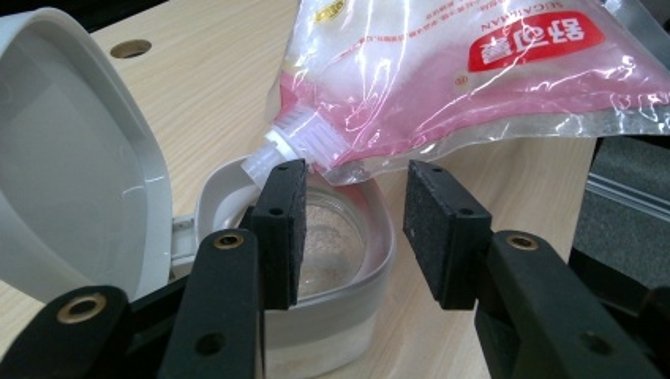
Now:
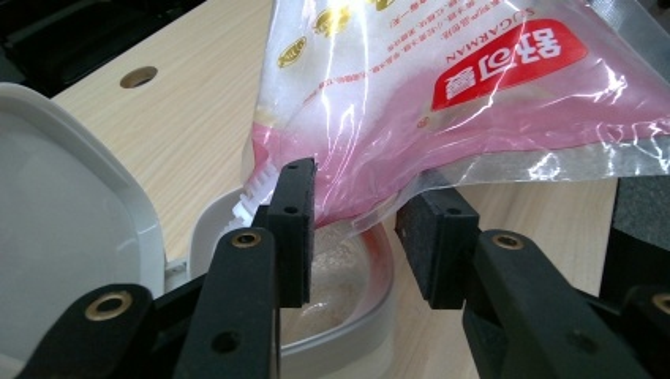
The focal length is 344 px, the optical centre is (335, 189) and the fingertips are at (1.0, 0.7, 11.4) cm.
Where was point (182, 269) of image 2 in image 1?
[189, 225]
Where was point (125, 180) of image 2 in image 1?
[142, 131]
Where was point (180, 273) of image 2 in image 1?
[187, 229]
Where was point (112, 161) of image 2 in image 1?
[133, 108]
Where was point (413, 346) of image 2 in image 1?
[397, 319]
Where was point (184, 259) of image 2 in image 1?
[191, 216]
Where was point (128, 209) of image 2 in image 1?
[140, 161]
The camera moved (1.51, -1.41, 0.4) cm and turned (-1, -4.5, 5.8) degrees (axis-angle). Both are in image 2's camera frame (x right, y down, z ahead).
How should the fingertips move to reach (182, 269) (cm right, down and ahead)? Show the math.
Same point in image 1: (189, 225)
Lens distortion: small
Corrected for the turn = (189, 225) rotated by (1, 4.5, -5.8) degrees = (224, 231)
Shift in x = 224 - 182 = 42 px
Pixels from centre = 224 - 335 = -111 px
Depth = (focal length * move right - pixels from centre * move ahead) / shift = (344 * 1.51 - (-111) * 0.4) / 42 = (519.44 - (-44.4)) / 42 = 563.84 / 42 = 13.4 cm
Right of the camera = (x - centre x) * depth / focal length = (182 - 335) * 13.4 / 344 = -6.0 cm
Down from the camera = (y - centre y) * depth / focal length = (269 - 189) * 13.4 / 344 = 3.1 cm
From the fingertips = (right, down, depth) - fingertips = (-6.0, 3.1, 13.4) - (1.0, 0.7, 11.4) = (-7.0, 2.4, 2.0) cm
Between the fingers? no
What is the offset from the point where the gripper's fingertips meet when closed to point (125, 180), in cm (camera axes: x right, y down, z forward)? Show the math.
Same point in image 1: (142, 131)
Lens distortion: small
Corrected for the turn = (142, 131) rotated by (1, 4.5, -5.8) degrees = (171, 145)
Shift in x = 171 - 125 = 46 px
Pixels from centre = 171 - 335 = -164 px
Depth = (focal length * move right - pixels from centre * move ahead) / shift = (344 * 1.51 - (-164) * 0.4) / 46 = (519.44 - (-65.6)) / 46 = 585.04 / 46 = 12.7 cm
Right of the camera = (x - centre x) * depth / focal length = (125 - 335) * 12.7 / 344 = -7.8 cm
Down from the camera = (y - centre y) * depth / focal length = (180 - 189) * 12.7 / 344 = -0.3 cm
From the fingertips = (right, down, depth) - fingertips = (-7.8, -0.3, 12.7) - (1.0, 0.7, 11.4) = (-8.8, -1.0, 1.3) cm
Between the fingers? no
